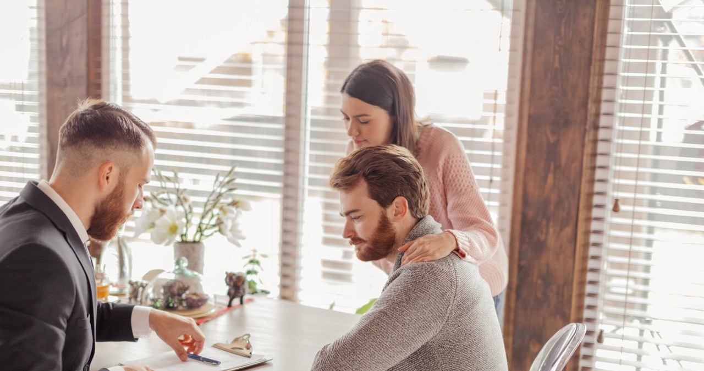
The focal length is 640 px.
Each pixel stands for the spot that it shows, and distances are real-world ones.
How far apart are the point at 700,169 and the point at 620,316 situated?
638 mm

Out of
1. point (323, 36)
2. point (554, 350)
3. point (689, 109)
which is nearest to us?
point (554, 350)

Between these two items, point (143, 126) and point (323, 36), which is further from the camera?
point (323, 36)

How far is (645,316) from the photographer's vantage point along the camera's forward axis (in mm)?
2482

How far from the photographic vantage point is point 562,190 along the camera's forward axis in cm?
248

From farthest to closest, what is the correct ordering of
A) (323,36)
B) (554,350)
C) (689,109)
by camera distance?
1. (323,36)
2. (689,109)
3. (554,350)

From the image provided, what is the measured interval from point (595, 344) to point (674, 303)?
1.11ft

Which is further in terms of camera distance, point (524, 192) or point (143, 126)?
point (524, 192)

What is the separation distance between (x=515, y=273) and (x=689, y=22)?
44.7 inches

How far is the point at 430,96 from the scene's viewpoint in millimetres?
2676

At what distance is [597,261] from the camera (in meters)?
2.53

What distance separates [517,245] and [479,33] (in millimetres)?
868

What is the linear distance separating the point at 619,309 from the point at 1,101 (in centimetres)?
304

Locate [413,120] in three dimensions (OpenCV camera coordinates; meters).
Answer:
(0.20, -0.21, 2.11)

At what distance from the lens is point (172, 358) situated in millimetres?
1694

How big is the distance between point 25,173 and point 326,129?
160cm

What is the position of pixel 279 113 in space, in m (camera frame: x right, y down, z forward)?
(-0.33, -0.33, 2.90)

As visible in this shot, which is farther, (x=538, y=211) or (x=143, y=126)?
(x=538, y=211)

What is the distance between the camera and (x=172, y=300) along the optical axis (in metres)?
2.13

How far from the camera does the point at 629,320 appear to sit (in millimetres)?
2512

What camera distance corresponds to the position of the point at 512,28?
8.35 feet

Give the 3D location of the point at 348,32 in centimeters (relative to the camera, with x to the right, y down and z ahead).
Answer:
(-2, -65, 274)

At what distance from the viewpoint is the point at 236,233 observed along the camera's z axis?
7.89ft
